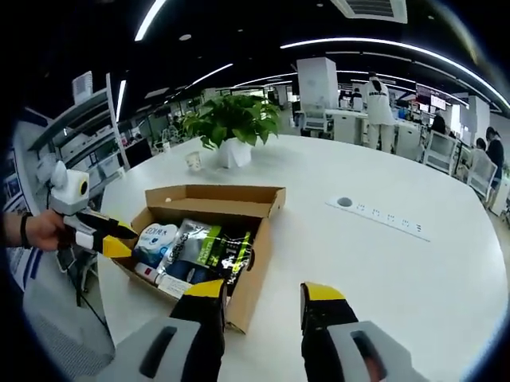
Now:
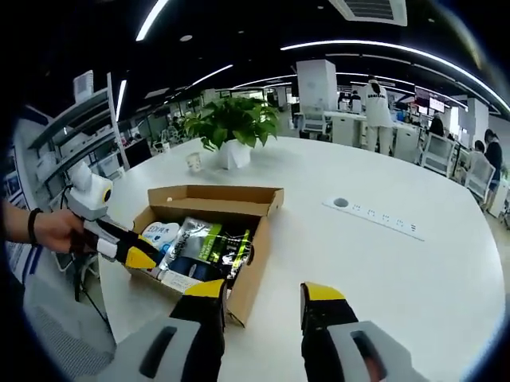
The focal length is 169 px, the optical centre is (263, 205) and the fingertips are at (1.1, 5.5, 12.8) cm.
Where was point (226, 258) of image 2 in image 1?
[226, 262]
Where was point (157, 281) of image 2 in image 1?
[154, 287]
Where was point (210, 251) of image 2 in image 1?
[209, 254]
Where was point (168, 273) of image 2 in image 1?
[165, 278]
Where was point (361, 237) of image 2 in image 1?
[365, 238]
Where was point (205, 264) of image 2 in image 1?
[203, 268]
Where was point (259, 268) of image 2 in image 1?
[260, 271]
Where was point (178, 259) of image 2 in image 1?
[175, 263]
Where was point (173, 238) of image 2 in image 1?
[171, 240]
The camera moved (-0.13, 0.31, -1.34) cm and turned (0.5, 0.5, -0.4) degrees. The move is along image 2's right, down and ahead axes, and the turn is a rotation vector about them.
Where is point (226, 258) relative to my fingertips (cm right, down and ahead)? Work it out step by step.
Match in image 1: (226, 262)
Lens distortion: small
Corrected for the turn = (226, 262) rotated by (-0.5, -0.5, 0.4) degrees = (224, 263)
Parallax in y = 263 − 258 = 5 px, too small to triangulate
Depth ≈ 24.8 cm
Right of the camera ≈ -5.7 cm
Down from the camera ≈ 8.3 cm
From the fingertips = (right, down, depth) − fingertips = (-5.7, 8.3, 24.8) − (1.1, 5.5, 12.8) = (-6.8, 2.8, 12.0) cm
Would the fingertips close on that exact spot? no
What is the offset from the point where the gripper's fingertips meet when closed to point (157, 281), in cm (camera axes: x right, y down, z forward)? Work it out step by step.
Match in image 1: (154, 287)
Lens distortion: too large to triangulate
Depth ≈ 19.9 cm
Right of the camera ≈ -16.1 cm
Down from the camera ≈ 11.5 cm
From the fingertips = (right, down, depth) − fingertips = (-16.1, 11.5, 19.9) − (1.1, 5.5, 12.8) = (-17.2, 6.0, 7.1) cm
Would the fingertips close on that exact spot? no
